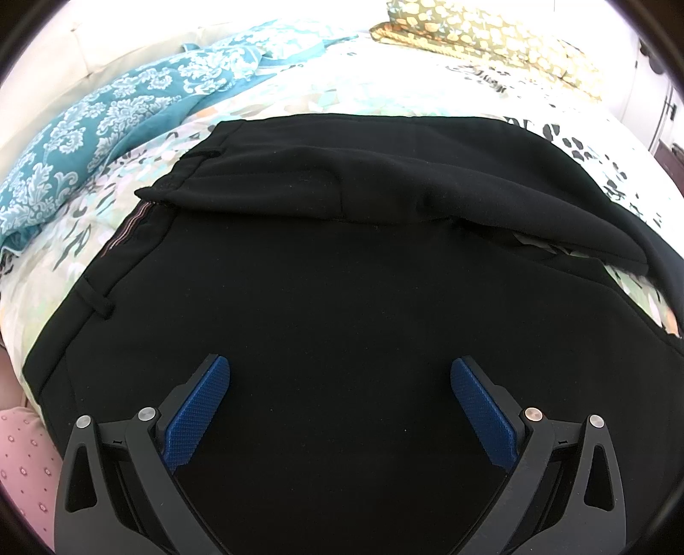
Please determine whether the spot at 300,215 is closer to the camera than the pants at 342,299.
No

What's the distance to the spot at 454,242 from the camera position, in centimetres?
12.3

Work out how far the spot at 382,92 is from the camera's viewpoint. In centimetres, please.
32.4

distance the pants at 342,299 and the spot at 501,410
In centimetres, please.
7.5

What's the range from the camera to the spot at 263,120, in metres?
0.257

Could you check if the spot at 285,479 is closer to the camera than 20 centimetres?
Yes

